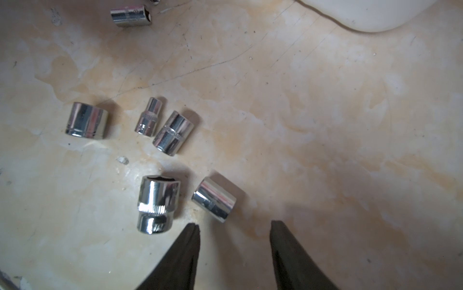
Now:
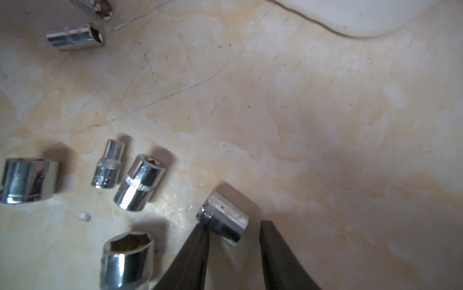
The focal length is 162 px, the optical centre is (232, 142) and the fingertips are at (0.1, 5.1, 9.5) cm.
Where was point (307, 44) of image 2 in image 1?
[320, 35]
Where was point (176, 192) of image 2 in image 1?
[200, 147]
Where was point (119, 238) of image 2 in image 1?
[152, 176]
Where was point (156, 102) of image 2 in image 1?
[190, 73]
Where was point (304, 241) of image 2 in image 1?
[305, 201]
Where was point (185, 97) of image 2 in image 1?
[214, 71]
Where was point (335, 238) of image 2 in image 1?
[333, 201]
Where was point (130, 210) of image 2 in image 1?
[165, 153]
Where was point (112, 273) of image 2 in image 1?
[148, 195]
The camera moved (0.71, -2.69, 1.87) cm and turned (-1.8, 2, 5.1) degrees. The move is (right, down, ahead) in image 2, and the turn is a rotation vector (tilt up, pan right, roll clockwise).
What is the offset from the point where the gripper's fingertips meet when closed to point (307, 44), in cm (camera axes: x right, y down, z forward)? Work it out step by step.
In image 1: (320, 35)
Lens distortion: small, but non-square pixels can throw off triangulation
Depth by eye ≈ 11.1 cm
Right of the camera ≈ 5.1 cm
Down from the camera ≈ -6.3 cm
From the fingertips = (right, down, depth) − fingertips = (5.1, -6.3, 11.1) − (0.1, 5.1, 9.5) = (5.0, -11.4, 1.6) cm
Between the fingers? no
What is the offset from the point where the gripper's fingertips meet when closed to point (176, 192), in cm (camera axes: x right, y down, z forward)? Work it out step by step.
In image 1: (200, 147)
Lens distortion: small, but non-square pixels can throw off triangulation
Depth by eye ≈ 10.2 cm
Right of the camera ≈ -3.5 cm
Down from the camera ≈ 2.9 cm
From the fingertips = (right, down, depth) − fingertips = (-3.5, 2.9, 10.2) − (0.1, 5.1, 9.5) = (-3.6, -2.2, 0.7) cm
Between the fingers? no
